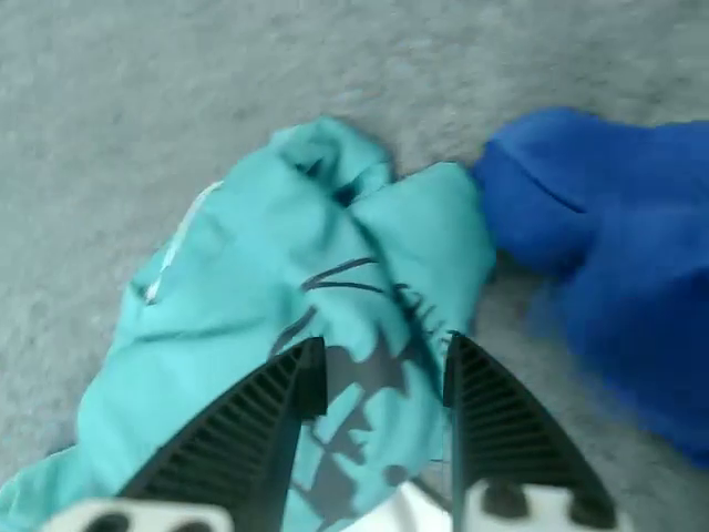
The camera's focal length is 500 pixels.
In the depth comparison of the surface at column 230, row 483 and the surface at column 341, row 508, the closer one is the surface at column 230, row 483.
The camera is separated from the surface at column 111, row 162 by 29.1 centimetres.
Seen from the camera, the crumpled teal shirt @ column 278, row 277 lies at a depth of 20.6 centimetres.
